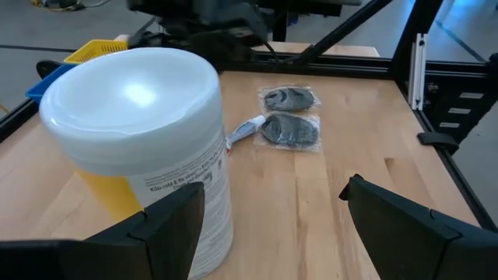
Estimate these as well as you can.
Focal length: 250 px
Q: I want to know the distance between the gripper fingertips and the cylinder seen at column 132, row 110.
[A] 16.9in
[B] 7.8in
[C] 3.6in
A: [C]
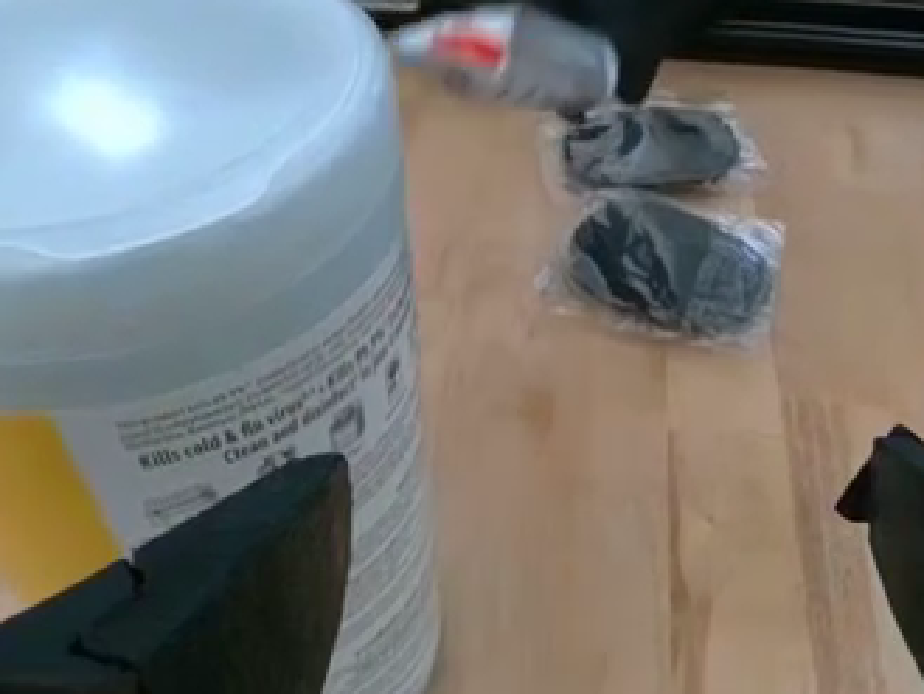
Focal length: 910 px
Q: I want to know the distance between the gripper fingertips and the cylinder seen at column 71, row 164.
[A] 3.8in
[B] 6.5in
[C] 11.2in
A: [A]
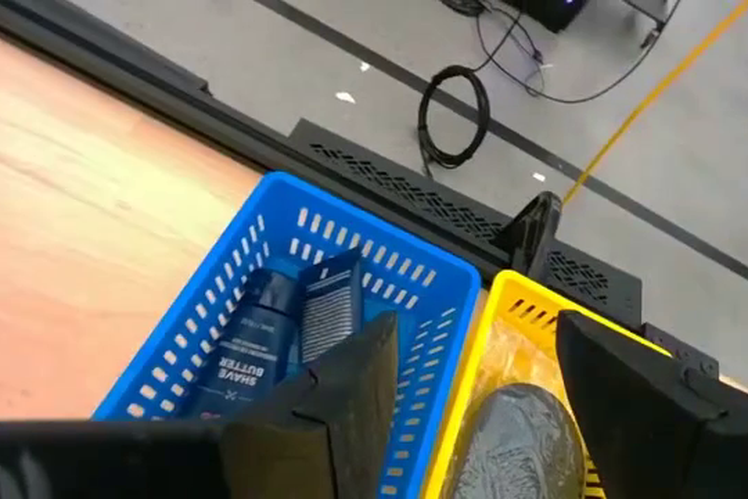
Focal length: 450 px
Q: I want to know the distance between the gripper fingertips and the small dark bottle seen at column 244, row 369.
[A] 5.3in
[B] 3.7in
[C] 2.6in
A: [A]
